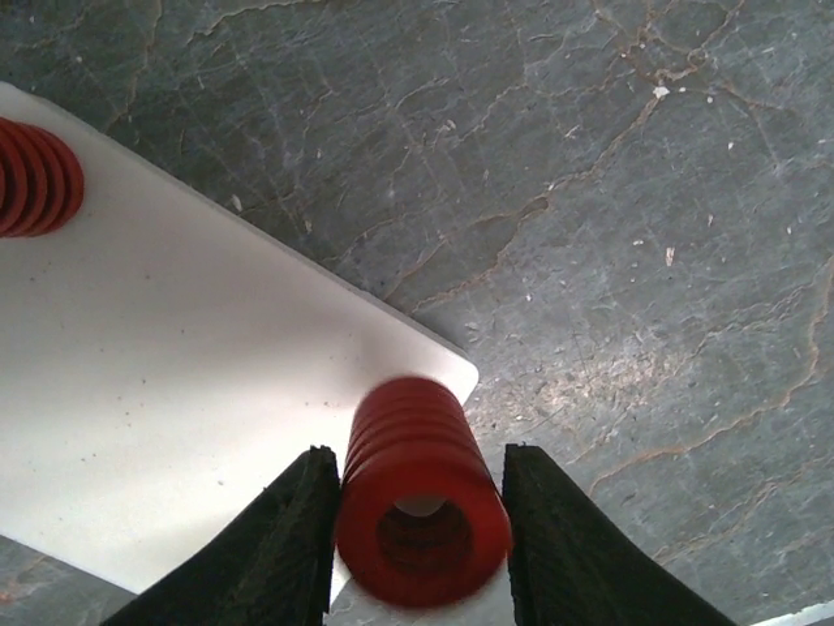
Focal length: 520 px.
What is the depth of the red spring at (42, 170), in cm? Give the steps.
Physical size ≈ 2.7 cm
Edge pixels: (42, 129), (42, 234)
Size in the image = 234 - 129 = 105 px
Distance from the camera = focal length · physical size / size in the image = 520 · 2.7 / 105 = 13.4 cm
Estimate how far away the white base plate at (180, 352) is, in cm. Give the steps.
Physical size ≈ 12.0 cm
Edge pixels: (46, 552), (244, 223)
Size in the image = √((244 - 46)² + (552 - 223)²) = 384 px
Distance from the camera = focal length · physical size / size in the image = 520 · 12.0 / 384 = 16.2 cm
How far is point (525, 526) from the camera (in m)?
0.08
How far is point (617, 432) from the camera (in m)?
0.19
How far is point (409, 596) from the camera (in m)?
0.09
